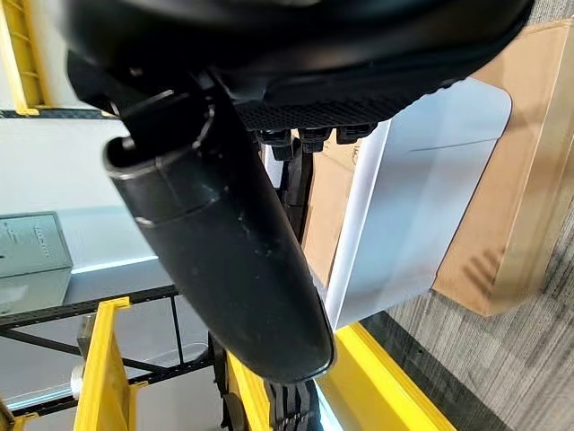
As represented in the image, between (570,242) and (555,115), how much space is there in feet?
0.791

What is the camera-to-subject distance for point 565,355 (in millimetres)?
521

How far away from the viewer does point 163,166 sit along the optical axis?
5.1cm

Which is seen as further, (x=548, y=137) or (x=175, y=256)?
(x=548, y=137)

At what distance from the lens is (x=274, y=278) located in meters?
0.068

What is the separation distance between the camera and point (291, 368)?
0.264ft

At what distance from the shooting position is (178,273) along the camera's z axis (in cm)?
6.5

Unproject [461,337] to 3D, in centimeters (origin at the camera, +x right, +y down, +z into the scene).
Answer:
(47.3, 30.3, 72.6)

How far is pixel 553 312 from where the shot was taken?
1.747 ft

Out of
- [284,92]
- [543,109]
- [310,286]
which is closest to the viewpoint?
[284,92]

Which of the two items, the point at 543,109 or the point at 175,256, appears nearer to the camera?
the point at 175,256

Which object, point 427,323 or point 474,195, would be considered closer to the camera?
point 474,195

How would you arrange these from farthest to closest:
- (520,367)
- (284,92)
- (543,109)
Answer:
(520,367)
(543,109)
(284,92)

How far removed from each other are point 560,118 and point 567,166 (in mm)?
90

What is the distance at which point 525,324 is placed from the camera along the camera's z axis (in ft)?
1.918

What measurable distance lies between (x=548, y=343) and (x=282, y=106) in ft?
2.541

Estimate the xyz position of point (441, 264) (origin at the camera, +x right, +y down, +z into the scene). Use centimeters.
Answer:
(32.6, 8.3, 56.5)

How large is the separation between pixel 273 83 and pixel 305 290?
52 mm

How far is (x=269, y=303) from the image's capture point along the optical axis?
2.75 inches

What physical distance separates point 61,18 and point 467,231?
0.615 m

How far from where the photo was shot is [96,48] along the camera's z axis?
4.6 centimetres

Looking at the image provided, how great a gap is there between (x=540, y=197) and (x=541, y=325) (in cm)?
28.9

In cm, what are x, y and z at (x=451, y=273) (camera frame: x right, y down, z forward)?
(34.1, 10.0, 55.5)
